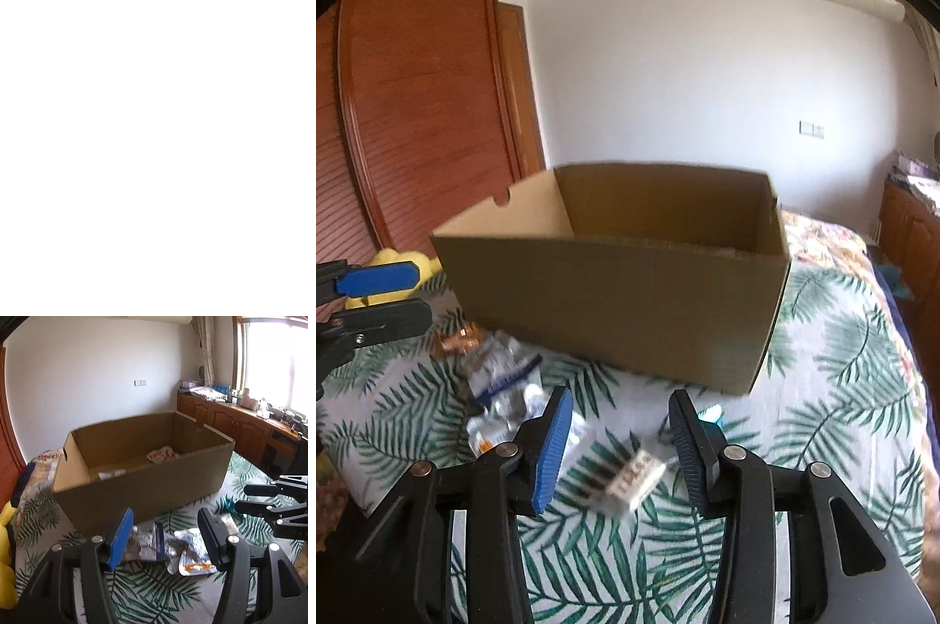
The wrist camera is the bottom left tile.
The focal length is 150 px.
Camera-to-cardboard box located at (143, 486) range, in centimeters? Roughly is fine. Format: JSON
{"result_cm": 20}
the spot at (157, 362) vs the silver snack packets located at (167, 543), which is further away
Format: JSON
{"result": "spot at (157, 362)"}
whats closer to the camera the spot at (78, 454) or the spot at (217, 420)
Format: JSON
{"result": "spot at (78, 454)"}
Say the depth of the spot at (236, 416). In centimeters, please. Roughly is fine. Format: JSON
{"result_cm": 121}
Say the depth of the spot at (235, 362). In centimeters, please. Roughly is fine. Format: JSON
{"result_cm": 125}
